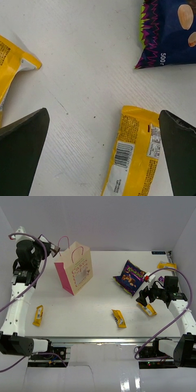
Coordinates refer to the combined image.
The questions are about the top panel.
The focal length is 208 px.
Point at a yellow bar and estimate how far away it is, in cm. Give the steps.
Location: (135, 168)
Endpoints: (111, 156), (156, 167)
Apparent size = √((156 − 111)² + (167 − 156)²) = 46 px
Actual size ≈ 5.6 cm
Distance = focal length × actual size ÷ apparent size = 208 × 5.6 ÷ 46 = 25.3 cm
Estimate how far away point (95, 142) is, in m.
0.274
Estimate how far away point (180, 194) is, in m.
0.108
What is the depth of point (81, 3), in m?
0.290
